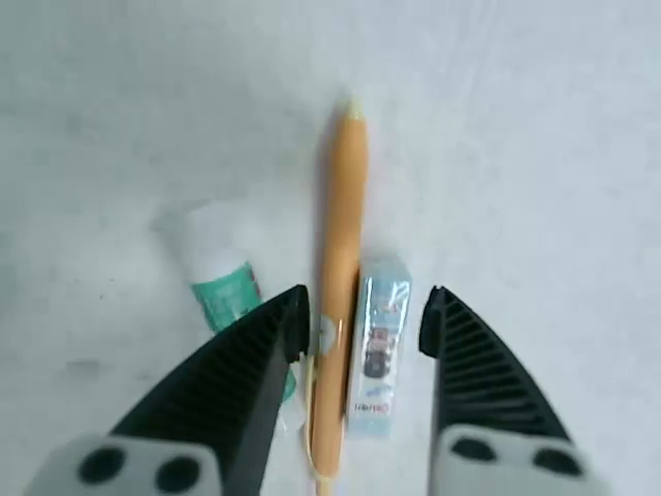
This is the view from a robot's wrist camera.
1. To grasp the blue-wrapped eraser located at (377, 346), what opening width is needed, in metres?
0.015 m.
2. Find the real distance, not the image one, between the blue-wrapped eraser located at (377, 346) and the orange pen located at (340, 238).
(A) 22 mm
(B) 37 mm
B
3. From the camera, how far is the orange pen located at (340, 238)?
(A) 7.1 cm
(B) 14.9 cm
B
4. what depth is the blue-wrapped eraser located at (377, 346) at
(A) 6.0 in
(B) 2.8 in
A
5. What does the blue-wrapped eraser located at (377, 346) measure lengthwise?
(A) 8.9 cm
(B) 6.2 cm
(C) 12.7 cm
B
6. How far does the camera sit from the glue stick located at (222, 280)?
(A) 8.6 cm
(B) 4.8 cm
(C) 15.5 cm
C
